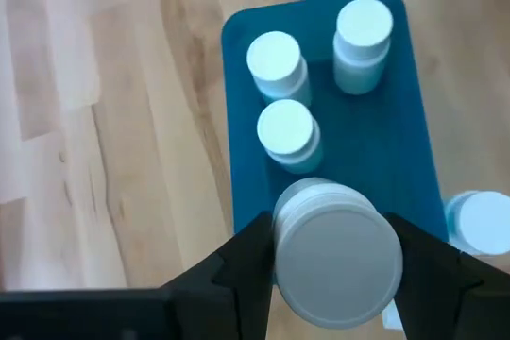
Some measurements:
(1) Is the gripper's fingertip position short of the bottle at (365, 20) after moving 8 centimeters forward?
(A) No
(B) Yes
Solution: B
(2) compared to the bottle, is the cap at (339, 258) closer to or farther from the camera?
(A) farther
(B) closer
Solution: B
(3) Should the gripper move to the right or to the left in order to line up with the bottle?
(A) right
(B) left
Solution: A
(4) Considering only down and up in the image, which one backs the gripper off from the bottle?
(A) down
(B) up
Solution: A
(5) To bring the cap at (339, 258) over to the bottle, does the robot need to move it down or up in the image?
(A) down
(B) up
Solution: B
